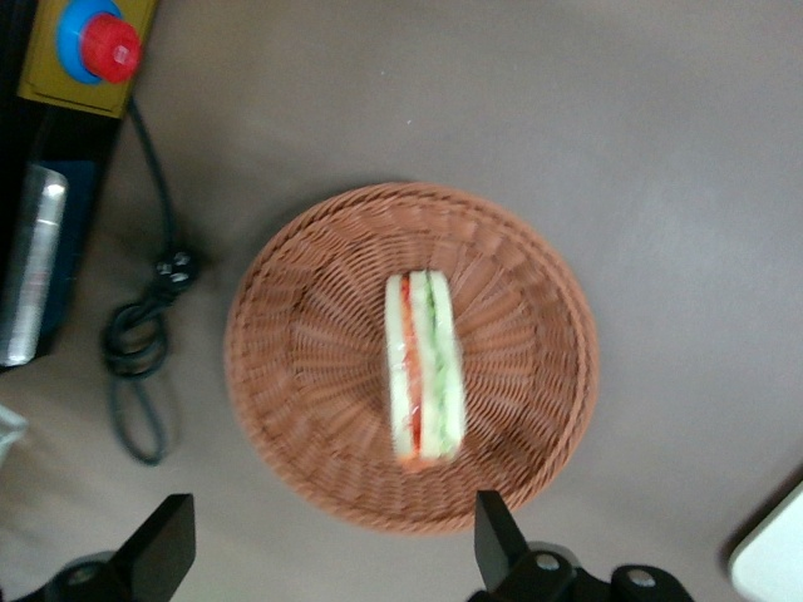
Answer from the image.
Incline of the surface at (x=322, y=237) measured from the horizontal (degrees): 61
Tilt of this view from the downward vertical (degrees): 14
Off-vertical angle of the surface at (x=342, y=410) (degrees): 87
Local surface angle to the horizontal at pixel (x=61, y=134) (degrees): 85
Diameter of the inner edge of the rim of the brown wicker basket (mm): 273
